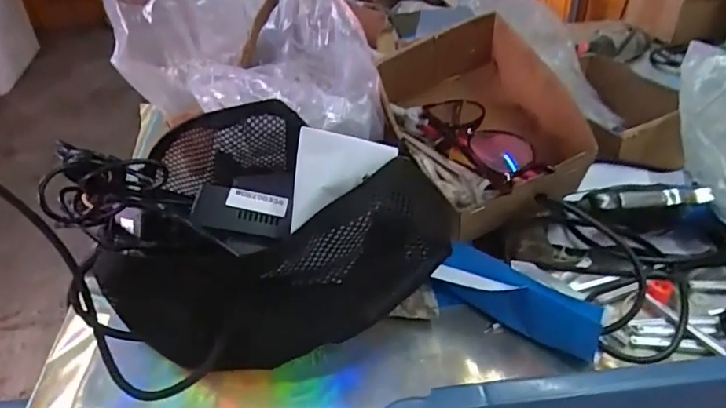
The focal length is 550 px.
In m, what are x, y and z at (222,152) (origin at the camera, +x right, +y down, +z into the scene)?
(-0.112, -0.041, 0.437)

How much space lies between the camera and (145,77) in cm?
56.7

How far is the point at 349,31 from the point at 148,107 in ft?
1.55

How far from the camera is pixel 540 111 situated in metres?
0.45

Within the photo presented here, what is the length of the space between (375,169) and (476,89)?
19.6 cm

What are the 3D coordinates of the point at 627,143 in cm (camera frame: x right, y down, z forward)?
(23.3, -5.4, 48.4)

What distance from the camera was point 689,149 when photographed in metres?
0.44

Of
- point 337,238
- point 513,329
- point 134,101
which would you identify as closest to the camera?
point 337,238

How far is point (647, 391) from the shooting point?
262mm

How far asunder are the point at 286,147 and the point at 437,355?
190mm

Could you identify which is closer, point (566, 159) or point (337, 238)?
point (337, 238)

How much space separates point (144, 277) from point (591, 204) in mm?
323

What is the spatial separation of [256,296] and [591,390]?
0.638 feet

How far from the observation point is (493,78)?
482mm

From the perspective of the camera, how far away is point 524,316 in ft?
1.20

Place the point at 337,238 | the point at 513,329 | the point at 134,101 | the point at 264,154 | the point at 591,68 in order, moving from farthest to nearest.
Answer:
the point at 134,101 > the point at 591,68 > the point at 264,154 > the point at 513,329 > the point at 337,238

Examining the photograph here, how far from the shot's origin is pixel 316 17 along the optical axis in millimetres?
450

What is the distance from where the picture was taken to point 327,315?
0.34 meters

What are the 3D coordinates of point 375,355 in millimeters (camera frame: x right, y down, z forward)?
(8, 103, 372)

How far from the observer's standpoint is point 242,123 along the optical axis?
0.40 m

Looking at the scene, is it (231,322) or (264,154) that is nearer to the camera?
(231,322)

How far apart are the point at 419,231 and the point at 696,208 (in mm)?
215

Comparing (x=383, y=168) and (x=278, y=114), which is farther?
(x=278, y=114)
